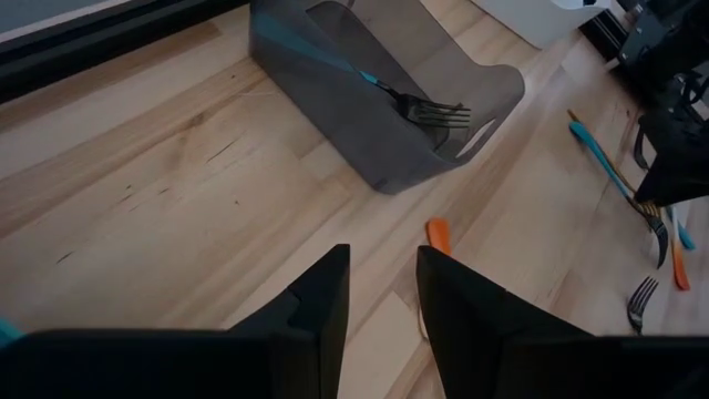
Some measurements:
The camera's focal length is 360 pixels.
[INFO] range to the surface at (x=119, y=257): 0.20 m.
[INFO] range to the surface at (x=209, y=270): 0.22 m.
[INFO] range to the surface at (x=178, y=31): 0.26 m.
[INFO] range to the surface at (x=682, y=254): 0.46 m.
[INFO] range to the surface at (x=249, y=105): 0.27 m.
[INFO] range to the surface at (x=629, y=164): 0.47 m.
